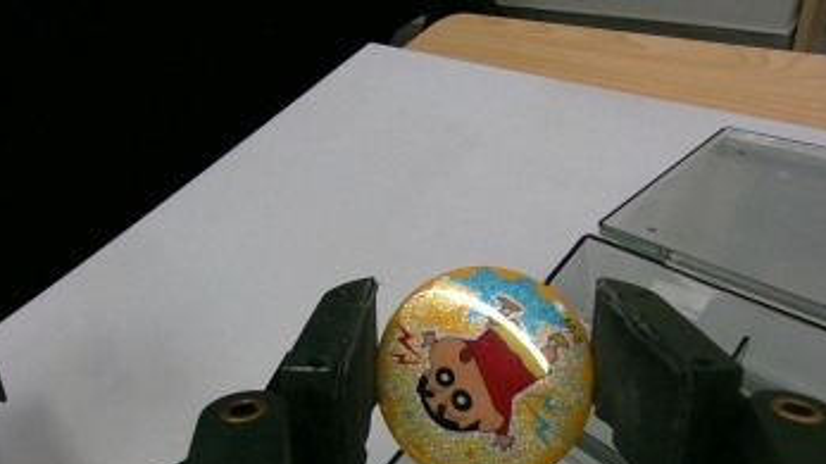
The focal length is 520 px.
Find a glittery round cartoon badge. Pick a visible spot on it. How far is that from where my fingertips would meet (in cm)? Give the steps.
Where the fingertips would meet: pixel (480, 315), depth ≈ 11.2 cm
Glittery round cartoon badge: pixel (484, 350), depth ≈ 8.9 cm
Forward = object depth - fingertip depth = 8.9 - 11.2 = -2.3 cm
Right of the fingertips ≈ -0.1 cm
Down from the fingertips ≈ 0.5 cm
Straight-line distance = √(forward² + right² + down²) = √((-2.3)² + (-0.1)² + 0.5²) = 2.4 cm
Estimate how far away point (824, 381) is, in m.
0.17
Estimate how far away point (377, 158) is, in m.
0.35
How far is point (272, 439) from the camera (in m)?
0.06
